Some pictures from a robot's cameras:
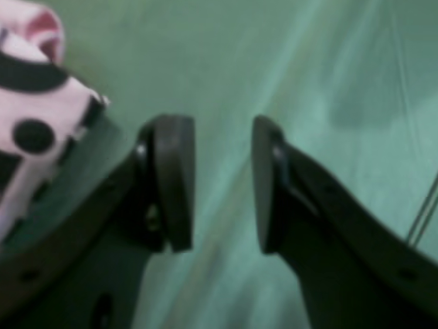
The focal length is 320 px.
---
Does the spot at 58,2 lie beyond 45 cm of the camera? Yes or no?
no
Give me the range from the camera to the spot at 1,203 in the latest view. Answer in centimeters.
13.4 cm
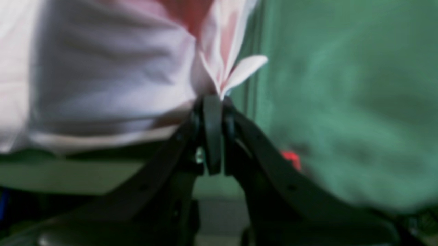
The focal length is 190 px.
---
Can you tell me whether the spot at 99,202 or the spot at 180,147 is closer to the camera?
the spot at 99,202
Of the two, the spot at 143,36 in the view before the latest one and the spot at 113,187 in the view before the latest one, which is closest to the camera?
the spot at 113,187 in the view before the latest one
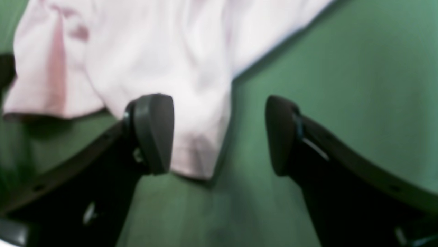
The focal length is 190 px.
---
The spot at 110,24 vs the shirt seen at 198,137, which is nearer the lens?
the shirt seen at 198,137
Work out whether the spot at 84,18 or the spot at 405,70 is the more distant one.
the spot at 84,18
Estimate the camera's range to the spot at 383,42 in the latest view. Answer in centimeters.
14.2 cm
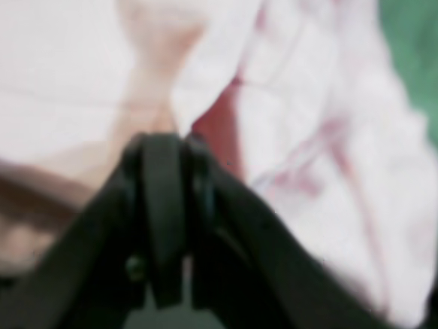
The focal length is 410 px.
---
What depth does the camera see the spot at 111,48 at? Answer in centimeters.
15.5 cm
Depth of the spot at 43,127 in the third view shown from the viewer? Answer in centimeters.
18.2 cm
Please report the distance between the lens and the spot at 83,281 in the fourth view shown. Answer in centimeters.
6.6 cm
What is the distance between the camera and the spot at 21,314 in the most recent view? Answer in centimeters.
5.8 cm
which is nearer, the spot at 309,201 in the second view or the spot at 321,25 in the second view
the spot at 309,201 in the second view
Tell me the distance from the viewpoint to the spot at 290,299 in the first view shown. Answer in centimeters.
19.2 cm
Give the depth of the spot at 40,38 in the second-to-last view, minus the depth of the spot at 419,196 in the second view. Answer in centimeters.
3.8 cm
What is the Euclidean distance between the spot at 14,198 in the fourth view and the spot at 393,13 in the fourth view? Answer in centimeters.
18.1 cm
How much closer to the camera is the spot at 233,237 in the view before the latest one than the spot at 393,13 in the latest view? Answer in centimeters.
4.5 cm
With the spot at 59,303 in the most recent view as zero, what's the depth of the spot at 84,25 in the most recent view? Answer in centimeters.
9.7 cm
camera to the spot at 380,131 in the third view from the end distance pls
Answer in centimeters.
14.6 cm
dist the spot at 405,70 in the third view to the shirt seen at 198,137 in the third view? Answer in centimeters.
16.3 cm
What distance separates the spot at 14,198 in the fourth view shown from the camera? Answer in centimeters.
15.5 cm
